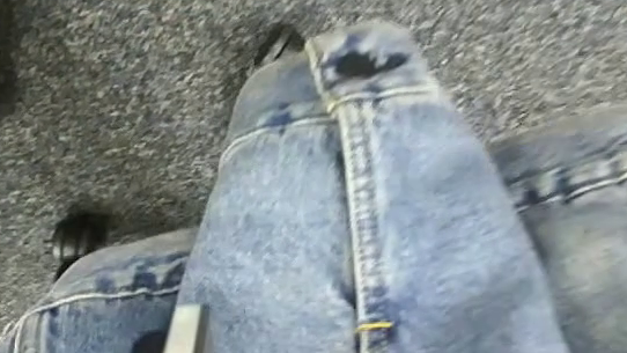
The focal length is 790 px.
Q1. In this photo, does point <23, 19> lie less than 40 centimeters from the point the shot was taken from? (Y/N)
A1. N.

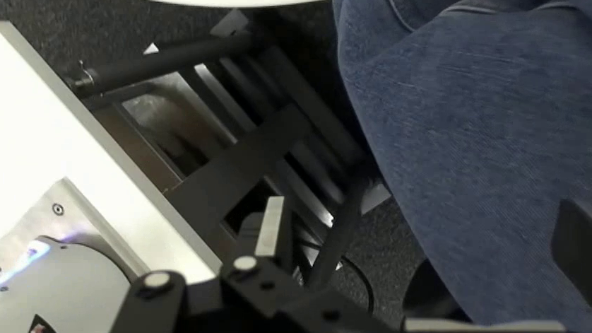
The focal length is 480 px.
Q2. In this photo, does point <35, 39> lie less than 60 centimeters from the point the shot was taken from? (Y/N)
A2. N.

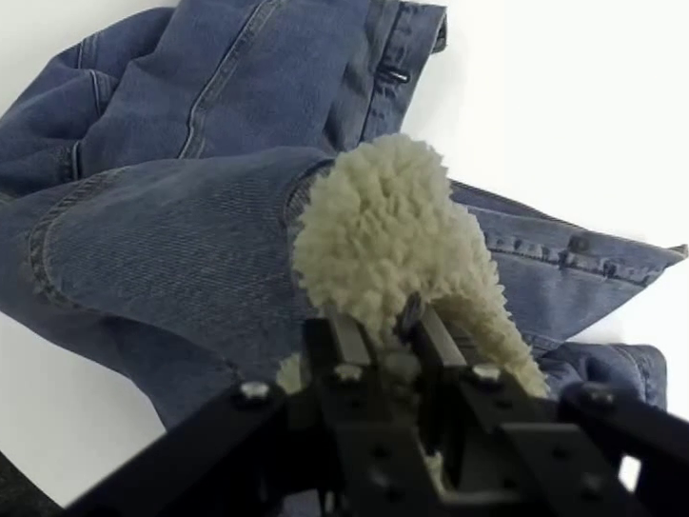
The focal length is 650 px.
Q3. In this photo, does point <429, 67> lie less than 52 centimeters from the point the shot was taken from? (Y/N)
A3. N.

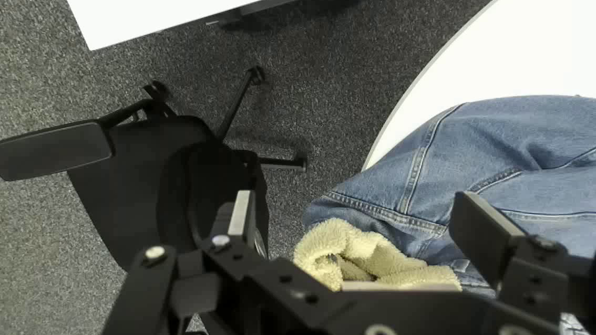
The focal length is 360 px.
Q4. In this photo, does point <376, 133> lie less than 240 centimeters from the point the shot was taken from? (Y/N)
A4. Y.

